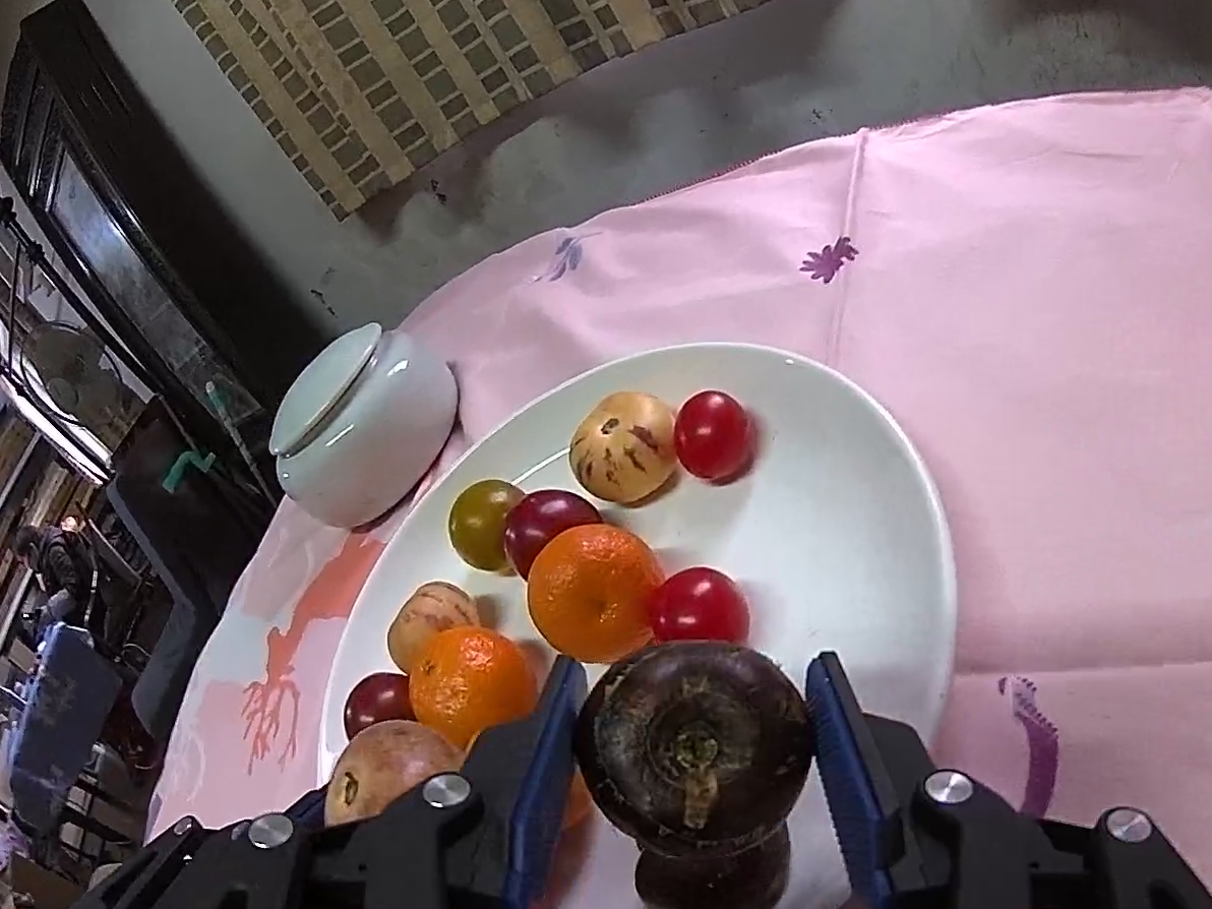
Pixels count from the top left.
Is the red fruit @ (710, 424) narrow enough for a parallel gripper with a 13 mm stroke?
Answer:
no
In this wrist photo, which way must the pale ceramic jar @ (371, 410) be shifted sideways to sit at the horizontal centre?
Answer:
right
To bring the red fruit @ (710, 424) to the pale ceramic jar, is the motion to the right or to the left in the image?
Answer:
left
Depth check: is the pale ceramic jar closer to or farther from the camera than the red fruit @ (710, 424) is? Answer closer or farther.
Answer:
farther
